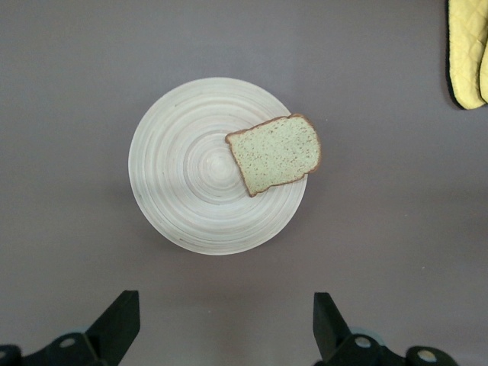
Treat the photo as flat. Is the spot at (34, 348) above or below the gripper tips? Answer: Below.
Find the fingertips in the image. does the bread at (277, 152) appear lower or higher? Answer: Higher.
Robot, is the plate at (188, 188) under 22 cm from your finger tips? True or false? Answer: False.
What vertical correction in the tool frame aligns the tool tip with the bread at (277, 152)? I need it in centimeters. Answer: 9.0 cm up.
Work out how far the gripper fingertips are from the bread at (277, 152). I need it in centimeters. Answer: 35.1 cm.
